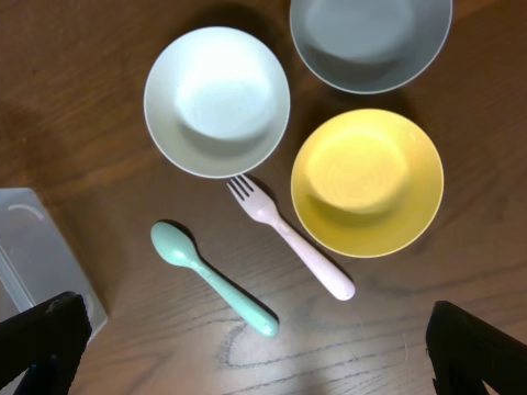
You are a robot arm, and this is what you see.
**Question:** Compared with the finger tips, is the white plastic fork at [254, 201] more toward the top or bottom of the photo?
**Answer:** top

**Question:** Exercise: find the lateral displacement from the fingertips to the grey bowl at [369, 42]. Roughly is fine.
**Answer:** right: 10 centimeters

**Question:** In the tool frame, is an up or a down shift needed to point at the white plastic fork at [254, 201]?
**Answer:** down

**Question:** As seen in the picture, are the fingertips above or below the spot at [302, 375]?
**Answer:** above

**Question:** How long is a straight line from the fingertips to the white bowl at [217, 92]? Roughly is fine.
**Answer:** approximately 27 centimeters

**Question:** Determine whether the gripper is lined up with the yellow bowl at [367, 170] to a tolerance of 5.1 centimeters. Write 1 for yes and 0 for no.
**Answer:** 0

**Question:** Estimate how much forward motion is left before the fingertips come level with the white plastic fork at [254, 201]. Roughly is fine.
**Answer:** approximately 23 centimeters

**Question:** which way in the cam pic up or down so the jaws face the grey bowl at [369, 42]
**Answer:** up

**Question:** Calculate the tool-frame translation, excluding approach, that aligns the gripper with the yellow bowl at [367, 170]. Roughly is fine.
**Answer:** right: 10 centimeters; down: 4 centimeters

